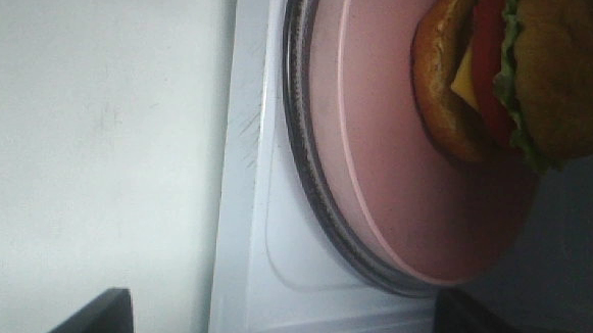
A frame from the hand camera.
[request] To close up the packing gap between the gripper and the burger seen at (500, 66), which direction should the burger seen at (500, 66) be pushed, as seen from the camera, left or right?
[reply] left
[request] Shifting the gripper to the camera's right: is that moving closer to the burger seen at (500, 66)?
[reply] yes
